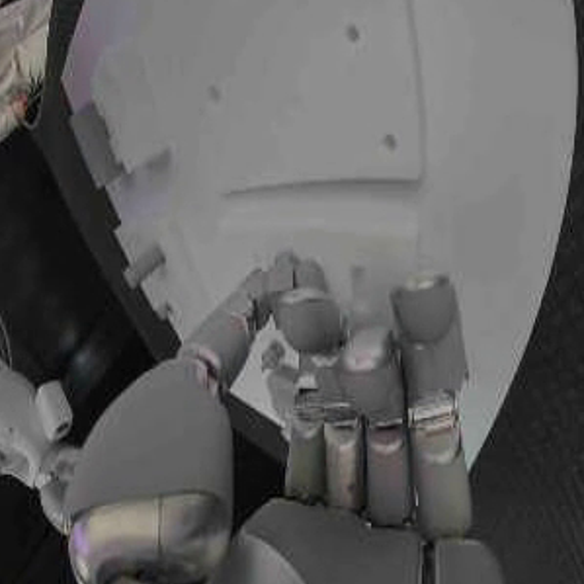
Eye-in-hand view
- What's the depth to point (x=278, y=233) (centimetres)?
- 13 centimetres.
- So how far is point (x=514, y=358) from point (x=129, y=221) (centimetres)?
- 33 centimetres.
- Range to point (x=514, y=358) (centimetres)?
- 9 centimetres.
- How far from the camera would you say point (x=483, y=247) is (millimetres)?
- 84 millimetres.
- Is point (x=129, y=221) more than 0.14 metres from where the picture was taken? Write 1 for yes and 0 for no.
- 1
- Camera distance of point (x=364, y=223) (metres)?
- 0.11 metres.
